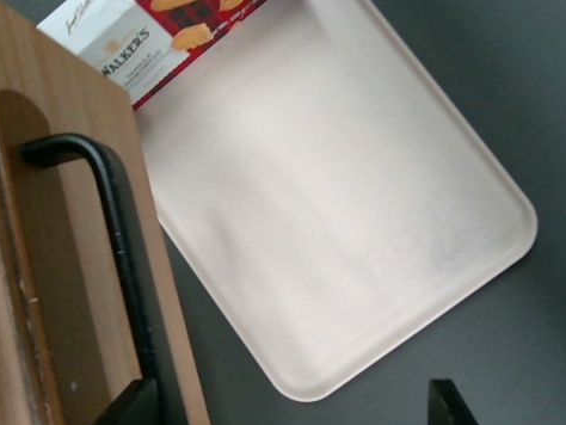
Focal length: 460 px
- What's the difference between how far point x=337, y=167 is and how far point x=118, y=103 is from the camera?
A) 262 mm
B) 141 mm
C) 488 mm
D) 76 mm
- B) 141 mm
